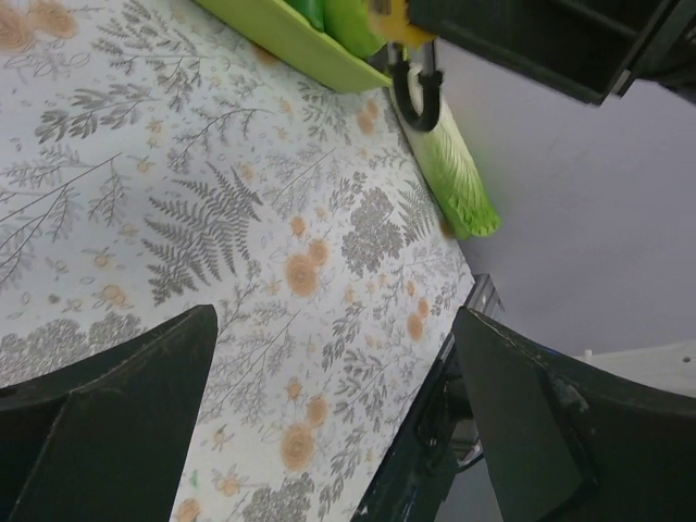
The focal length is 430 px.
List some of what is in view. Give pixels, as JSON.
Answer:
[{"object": "shackle", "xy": [417, 96]}]

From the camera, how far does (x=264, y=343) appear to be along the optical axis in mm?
406

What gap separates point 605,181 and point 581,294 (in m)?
0.213

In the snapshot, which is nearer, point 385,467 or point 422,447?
point 385,467

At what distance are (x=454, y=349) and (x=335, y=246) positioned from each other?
11.44 inches

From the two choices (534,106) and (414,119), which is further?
(534,106)

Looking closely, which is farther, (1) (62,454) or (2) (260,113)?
(2) (260,113)

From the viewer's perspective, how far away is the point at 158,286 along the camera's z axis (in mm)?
339

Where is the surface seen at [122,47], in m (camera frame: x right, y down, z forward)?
(-0.185, -0.185, 0.359)

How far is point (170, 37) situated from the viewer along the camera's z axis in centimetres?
39.7

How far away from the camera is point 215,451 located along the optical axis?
346mm

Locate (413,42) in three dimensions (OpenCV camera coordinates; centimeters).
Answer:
(2.7, -8.2, 15.6)

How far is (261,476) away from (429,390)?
29.5 centimetres

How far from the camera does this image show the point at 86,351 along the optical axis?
0.956ft

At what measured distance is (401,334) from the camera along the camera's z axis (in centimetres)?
57.7

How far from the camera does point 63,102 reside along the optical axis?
1.031ft

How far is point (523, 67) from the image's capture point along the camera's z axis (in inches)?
6.03

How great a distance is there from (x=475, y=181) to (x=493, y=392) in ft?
2.057
